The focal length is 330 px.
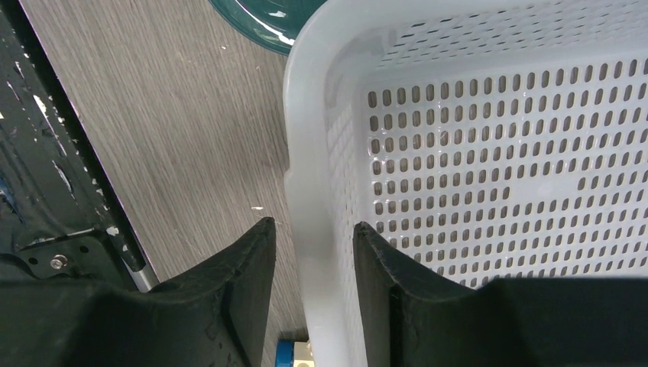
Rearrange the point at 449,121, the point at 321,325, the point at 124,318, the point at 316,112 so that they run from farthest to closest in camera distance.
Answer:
the point at 449,121, the point at 321,325, the point at 316,112, the point at 124,318

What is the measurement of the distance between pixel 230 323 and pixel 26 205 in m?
0.252

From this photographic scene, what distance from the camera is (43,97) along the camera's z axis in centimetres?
20.9

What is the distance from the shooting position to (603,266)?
0.280m

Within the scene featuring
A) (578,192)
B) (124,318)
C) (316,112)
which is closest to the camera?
(124,318)

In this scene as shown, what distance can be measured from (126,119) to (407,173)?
0.643ft

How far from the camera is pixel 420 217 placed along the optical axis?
254 mm

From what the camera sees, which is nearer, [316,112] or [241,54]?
[316,112]

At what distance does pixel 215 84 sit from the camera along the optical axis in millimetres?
212

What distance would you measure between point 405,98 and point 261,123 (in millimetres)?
98

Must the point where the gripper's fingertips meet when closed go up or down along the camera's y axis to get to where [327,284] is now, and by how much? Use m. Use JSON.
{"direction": "down", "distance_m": 0.025}

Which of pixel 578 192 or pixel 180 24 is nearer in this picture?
pixel 180 24

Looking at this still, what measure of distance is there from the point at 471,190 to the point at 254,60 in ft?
0.591

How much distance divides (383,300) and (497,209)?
0.709 feet

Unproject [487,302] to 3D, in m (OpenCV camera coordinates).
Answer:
(0.019, 0.013, 0.037)

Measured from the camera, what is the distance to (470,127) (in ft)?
0.748

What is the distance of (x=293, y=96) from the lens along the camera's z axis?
117 mm

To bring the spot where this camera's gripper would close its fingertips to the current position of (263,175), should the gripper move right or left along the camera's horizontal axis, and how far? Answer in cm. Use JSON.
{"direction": "left", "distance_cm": 3.7}

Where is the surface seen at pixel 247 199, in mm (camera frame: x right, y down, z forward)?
(-53, 8, 243)

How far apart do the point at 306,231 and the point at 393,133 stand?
121 millimetres

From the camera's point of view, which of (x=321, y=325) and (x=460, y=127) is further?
(x=460, y=127)

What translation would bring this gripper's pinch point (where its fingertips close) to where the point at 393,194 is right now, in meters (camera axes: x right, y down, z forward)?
(0.058, -0.013, 0.096)

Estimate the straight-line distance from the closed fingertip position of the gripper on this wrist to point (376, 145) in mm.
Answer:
104

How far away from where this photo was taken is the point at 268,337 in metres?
0.294

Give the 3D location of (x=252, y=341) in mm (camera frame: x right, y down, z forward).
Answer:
(-19, 44, 94)

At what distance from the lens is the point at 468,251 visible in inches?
10.53

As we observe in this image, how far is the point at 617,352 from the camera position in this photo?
30 mm
